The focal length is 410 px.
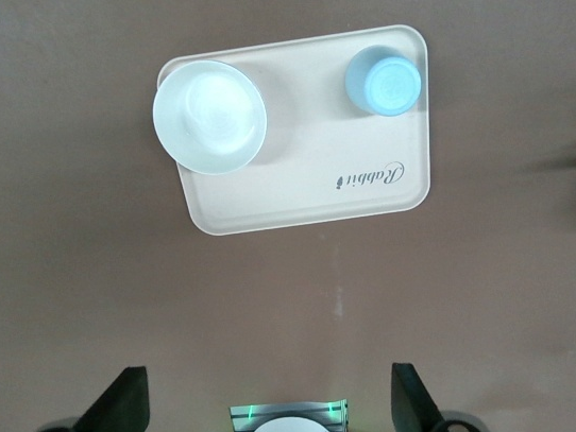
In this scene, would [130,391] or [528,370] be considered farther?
[528,370]

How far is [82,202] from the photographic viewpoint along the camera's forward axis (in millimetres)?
534

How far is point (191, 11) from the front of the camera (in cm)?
44.8

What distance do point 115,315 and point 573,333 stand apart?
2.262 feet

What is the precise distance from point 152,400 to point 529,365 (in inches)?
23.90

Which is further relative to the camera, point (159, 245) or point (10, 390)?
point (10, 390)

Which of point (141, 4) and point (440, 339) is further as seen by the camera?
point (440, 339)

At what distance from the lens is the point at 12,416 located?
26.78 inches

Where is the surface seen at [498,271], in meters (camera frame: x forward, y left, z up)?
(0.573, -0.299, -0.078)

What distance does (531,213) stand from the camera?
53.9cm

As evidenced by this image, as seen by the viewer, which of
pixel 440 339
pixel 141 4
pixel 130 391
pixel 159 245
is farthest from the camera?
pixel 440 339

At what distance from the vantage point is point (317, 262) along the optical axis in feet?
1.864

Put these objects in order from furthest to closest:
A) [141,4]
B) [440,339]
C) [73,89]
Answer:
[440,339] → [73,89] → [141,4]

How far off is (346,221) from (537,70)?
0.939 ft

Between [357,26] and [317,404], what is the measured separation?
56.6 centimetres

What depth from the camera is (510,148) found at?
505 mm

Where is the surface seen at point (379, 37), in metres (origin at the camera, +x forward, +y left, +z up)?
(0.456, -0.103, 0.199)

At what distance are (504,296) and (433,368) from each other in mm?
159

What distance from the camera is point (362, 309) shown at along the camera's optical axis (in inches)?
23.54

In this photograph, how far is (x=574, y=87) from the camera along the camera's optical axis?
477mm

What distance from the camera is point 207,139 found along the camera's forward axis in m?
0.483

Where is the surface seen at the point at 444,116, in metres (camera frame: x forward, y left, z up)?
(0.491, -0.189, 0.120)

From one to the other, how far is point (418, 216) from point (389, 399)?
1.069ft
